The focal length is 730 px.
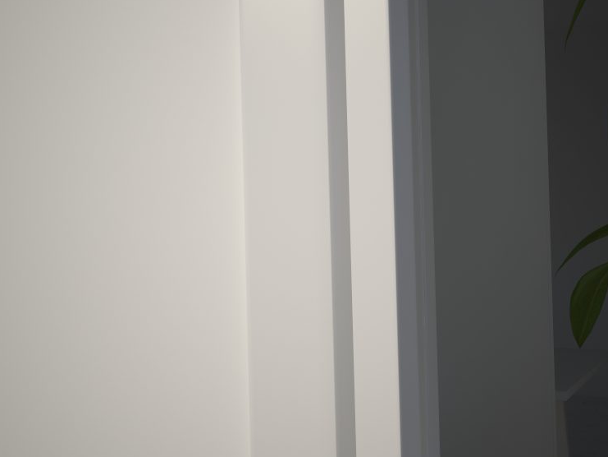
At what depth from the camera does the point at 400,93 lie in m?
0.27

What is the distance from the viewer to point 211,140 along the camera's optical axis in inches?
12.6

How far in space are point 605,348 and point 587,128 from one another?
151 centimetres

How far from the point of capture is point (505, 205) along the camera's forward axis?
0.76 metres

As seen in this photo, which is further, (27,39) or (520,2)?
(520,2)

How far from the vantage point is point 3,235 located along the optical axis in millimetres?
392

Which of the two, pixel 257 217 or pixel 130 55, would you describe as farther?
pixel 130 55

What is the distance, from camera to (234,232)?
12.3 inches

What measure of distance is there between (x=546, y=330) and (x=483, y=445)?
283 millimetres

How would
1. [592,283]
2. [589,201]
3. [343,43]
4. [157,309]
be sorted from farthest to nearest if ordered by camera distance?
[589,201]
[592,283]
[157,309]
[343,43]

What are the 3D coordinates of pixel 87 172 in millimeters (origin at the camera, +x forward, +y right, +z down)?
(360, -106, -27)

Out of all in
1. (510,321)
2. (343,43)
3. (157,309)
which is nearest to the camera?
(343,43)

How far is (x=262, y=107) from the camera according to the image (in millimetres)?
298

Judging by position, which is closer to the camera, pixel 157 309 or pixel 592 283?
pixel 157 309

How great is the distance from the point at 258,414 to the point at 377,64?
0.15 metres

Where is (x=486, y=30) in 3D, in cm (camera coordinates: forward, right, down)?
(72, 18, -20)

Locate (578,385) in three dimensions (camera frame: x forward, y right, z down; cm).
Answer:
(195, 75, 43)

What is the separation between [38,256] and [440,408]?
0.34m

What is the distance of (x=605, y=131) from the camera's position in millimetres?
4937

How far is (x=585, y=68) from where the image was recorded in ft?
16.4

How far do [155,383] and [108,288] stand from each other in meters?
0.05

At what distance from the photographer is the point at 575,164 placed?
5032 millimetres

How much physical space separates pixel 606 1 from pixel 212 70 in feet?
16.0
